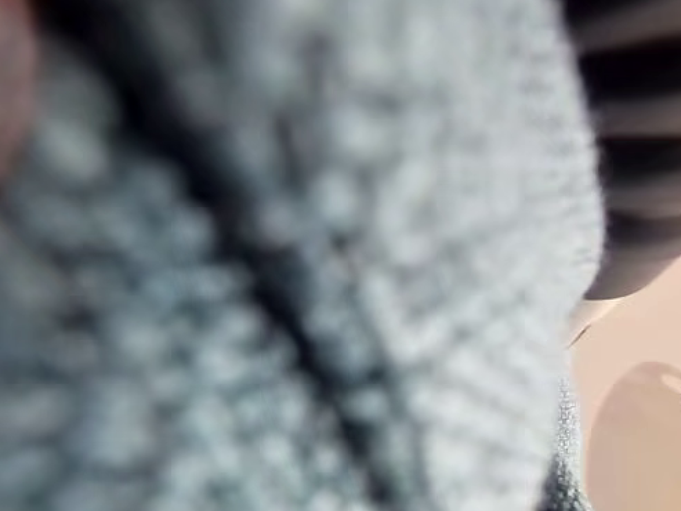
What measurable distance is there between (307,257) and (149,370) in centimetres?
1.2

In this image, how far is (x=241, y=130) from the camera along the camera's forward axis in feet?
0.089

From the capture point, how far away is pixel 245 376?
27 mm

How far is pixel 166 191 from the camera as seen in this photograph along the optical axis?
2.8 cm

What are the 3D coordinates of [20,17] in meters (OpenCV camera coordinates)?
(-0.019, -0.014, 0.027)

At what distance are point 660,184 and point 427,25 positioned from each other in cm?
6.6

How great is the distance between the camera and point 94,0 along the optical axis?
2.6cm

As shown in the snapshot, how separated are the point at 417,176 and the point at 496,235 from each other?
10 mm

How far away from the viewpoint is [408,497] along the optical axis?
0.030 m

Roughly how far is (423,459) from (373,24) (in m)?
0.031

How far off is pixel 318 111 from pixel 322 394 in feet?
0.063

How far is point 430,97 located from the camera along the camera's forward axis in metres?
0.031

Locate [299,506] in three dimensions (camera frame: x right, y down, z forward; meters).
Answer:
(-0.003, 0.017, 0.027)

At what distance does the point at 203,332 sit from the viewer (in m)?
0.027

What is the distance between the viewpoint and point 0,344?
24 millimetres

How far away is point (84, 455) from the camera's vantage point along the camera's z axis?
0.023 m

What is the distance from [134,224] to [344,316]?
0.015 meters

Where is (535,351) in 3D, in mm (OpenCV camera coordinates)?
(19, 9, 39)
